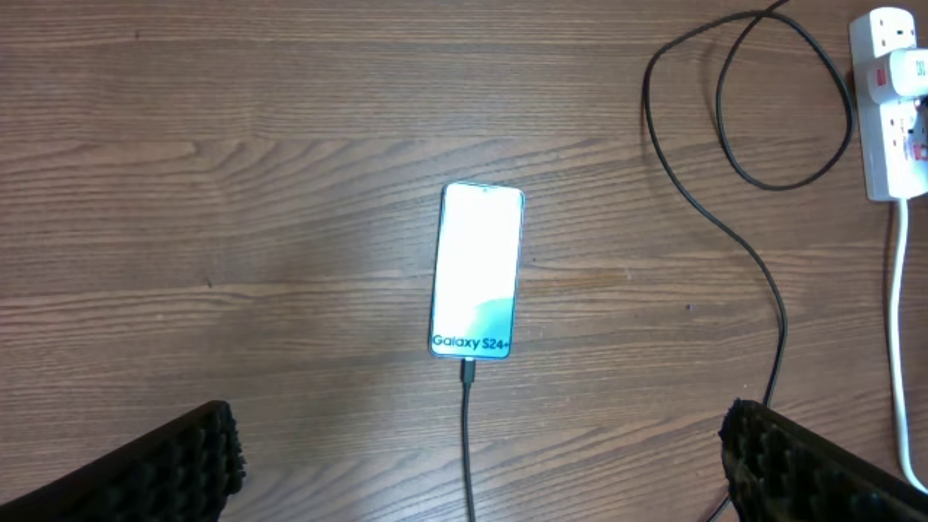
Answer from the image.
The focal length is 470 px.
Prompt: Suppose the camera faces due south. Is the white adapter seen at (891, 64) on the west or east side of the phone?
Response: West.

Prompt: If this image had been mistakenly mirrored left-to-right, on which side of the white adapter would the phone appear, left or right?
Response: Right.

